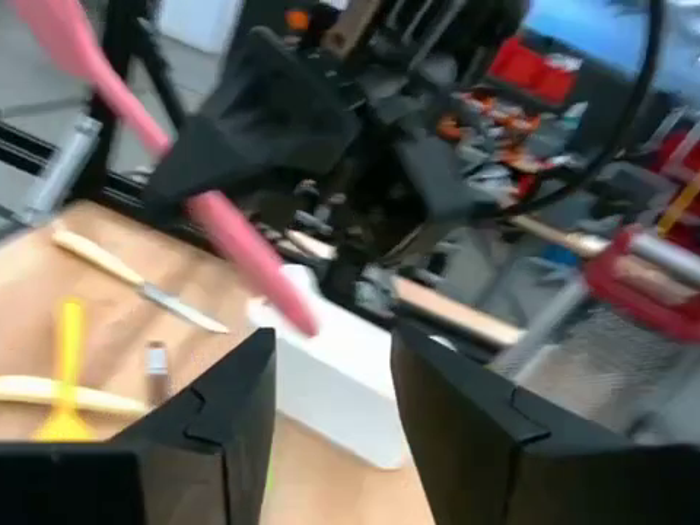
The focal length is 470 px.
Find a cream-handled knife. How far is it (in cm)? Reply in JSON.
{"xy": [78, 245], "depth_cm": 52.9}
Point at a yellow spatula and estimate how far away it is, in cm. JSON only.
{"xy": [66, 428], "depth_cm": 31.9}
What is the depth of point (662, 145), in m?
3.722
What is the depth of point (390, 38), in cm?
19.4
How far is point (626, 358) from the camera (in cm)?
47.5
